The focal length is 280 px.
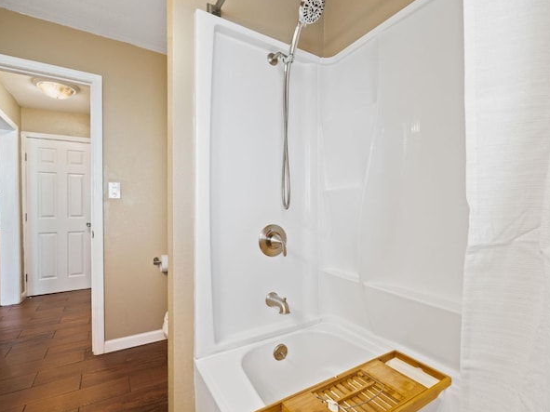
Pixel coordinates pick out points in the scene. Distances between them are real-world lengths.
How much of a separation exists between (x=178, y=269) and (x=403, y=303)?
948 mm

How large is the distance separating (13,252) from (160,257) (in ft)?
7.37

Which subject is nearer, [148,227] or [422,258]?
[422,258]

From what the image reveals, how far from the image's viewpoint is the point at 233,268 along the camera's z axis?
129 cm

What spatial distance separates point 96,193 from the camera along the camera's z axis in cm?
217

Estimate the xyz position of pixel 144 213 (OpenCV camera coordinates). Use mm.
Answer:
(-1108, 64, 2403)

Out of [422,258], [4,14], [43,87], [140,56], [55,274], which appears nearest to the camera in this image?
[422,258]

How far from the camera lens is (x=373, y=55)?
1268mm

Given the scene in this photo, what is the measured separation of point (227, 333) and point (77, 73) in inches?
84.1

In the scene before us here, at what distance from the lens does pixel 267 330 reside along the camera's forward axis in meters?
1.34

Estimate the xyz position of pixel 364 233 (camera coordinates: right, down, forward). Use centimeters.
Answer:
(42, 13, 130)

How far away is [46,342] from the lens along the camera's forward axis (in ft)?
7.95

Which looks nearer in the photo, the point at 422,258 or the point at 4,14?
the point at 422,258

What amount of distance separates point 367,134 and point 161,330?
2335mm

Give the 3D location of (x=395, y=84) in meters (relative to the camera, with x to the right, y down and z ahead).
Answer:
(0.51, -0.51, 1.17)

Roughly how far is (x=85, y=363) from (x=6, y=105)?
116 inches

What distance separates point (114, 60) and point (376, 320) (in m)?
2.61

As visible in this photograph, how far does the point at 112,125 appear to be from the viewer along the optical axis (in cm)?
224

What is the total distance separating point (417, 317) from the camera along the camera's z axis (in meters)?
1.09

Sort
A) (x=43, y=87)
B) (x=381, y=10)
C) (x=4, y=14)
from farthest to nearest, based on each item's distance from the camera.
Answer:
1. (x=43, y=87)
2. (x=4, y=14)
3. (x=381, y=10)

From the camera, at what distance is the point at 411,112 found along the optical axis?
3.64 feet

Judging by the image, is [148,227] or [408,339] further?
[148,227]

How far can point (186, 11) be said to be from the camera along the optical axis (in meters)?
1.21
